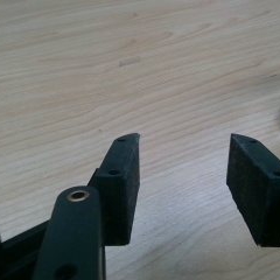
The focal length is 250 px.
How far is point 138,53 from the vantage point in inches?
9.93

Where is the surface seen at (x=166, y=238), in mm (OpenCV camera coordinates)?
(14, 50, 127)

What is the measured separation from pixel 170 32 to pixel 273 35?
0.361 ft

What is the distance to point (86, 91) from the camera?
0.22 metres

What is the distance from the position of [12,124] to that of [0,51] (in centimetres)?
12.3

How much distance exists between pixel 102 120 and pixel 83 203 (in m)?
0.13

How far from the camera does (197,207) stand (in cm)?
13.7

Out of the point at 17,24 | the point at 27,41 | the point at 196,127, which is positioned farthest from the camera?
the point at 17,24

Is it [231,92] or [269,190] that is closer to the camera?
[269,190]

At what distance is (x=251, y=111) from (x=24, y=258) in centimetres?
17.1

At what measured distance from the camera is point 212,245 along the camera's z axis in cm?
12.2

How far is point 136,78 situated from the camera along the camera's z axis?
22.3 centimetres

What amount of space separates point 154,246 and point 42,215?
6.5 cm

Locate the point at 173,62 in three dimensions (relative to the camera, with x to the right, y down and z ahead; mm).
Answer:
(32, -73, 236)

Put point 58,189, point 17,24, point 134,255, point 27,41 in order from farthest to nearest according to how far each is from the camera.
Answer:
1. point 17,24
2. point 27,41
3. point 58,189
4. point 134,255

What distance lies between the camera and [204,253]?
120 millimetres

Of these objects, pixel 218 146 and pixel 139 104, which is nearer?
pixel 218 146

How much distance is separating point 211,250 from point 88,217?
0.278 ft

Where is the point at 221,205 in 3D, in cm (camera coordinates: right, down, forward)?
(4.5, 3.7, 13.6)

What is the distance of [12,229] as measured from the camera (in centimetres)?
14.0

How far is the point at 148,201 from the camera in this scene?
142mm

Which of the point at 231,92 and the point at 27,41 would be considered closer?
the point at 231,92

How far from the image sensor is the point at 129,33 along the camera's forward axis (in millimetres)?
283
